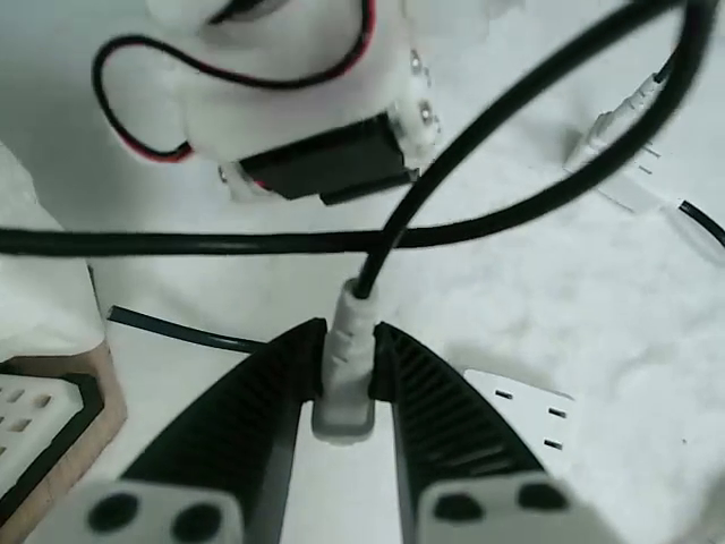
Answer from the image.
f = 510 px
Input: Say whether the surface at [100, 139] is located less than 400 millimetres from the camera that shot this.
Output: yes
Input: distance from camera to the surface at [79, 185] (millimetres)? A rough figure will do. Say it as you would aloud.
Output: two hundred twenty-nine millimetres
Input: Determine the distance from the surface at [547, 443] to the surface at [167, 302]. Report lengths in millimetres. A rough figure will do. Say it as you would aloud.
Output: one hundred sixty-five millimetres
Input: I'm checking: the surface at [547, 443] further than 120 millimetres from the camera?
Output: yes
Input: Going by depth from the camera, is the surface at [167, 302] the nearer one relative to the surface at [305, 20]?
Output: no
Input: How far from the surface at [100, 139] is the surface at [305, 20] (millimetres)? A rough figure will do. Say it as you would aloud.
Output: one hundred ninety-four millimetres
Input: what is distance of the surface at [323, 26] to the camera
Report lengths in millimetres. A rough figure will do. Say it as you would aloud.
Output: eighty-two millimetres
Input: How much distance separates the camera from the surface at [299, 168] (millimetres)? A rough figure will do. Say it as you would aloud.
Output: ninety-seven millimetres
